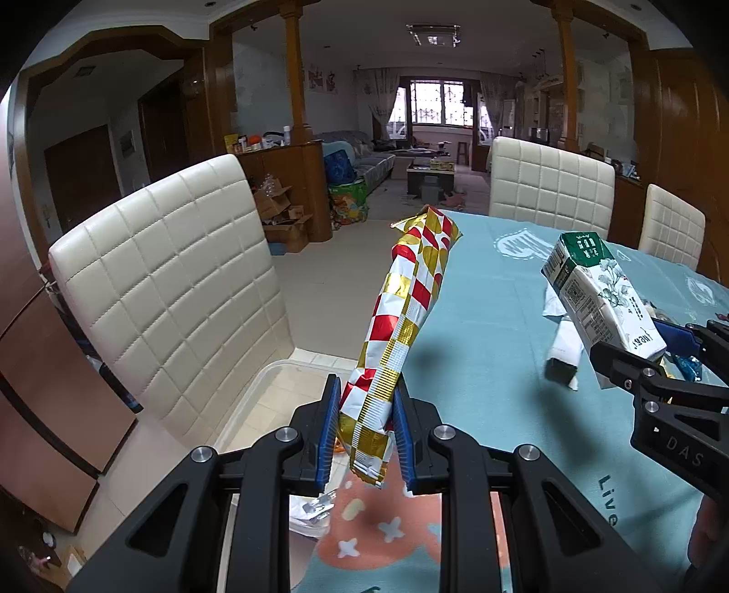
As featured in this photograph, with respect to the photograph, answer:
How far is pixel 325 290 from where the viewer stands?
175.6 centimetres

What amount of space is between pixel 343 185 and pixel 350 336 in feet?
5.386

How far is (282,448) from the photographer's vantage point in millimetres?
70

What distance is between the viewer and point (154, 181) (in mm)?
2336

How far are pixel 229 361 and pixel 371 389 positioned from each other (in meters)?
0.477

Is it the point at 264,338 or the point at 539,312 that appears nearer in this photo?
the point at 539,312

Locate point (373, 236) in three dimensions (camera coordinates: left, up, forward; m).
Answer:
(-0.072, 0.629, 2.360)

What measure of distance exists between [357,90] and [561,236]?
6.245 meters

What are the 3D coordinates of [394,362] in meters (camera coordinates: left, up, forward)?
(-0.012, -0.021, 0.111)

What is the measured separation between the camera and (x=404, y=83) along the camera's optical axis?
4243mm

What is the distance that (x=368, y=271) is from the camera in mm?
1907

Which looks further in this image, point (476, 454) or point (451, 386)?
point (451, 386)

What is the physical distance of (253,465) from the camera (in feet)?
0.202

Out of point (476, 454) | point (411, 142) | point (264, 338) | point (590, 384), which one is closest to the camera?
point (476, 454)

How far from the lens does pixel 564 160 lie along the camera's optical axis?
53.8cm

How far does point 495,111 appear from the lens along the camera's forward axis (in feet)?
13.081

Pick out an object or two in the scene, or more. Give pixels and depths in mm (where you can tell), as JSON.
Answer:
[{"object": "red-and-gold foil bag", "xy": [406, 329], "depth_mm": 119}, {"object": "clear bin", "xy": [260, 392]}]
